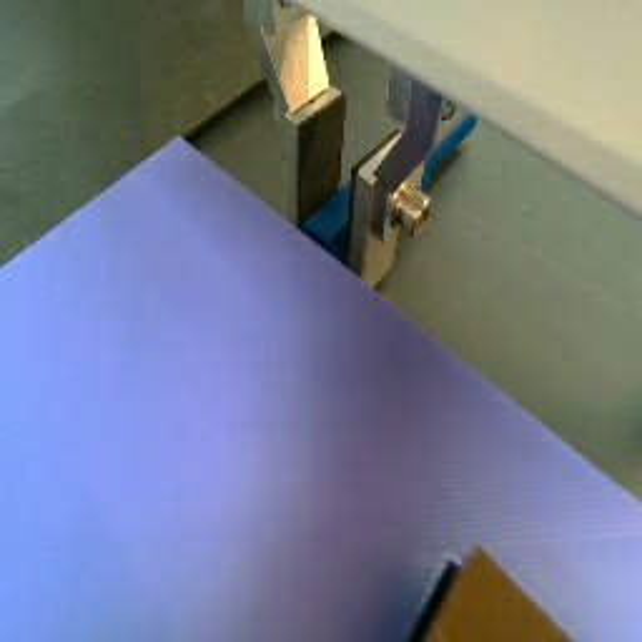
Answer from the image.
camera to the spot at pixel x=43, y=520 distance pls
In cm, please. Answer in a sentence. The spot at pixel x=43, y=520 sits 6.0 cm from the camera.
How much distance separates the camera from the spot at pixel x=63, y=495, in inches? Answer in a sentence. Along the camera's viewing axis, the spot at pixel x=63, y=495 is 2.4 in out.
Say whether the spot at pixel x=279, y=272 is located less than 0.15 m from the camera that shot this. yes
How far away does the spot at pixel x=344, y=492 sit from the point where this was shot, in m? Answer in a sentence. From where the picture was taken, the spot at pixel x=344, y=492 is about 0.060 m away.
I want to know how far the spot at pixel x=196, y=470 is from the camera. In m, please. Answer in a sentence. The z-distance from the camera to the spot at pixel x=196, y=470 is 0.063 m.
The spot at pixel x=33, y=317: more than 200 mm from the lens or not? no
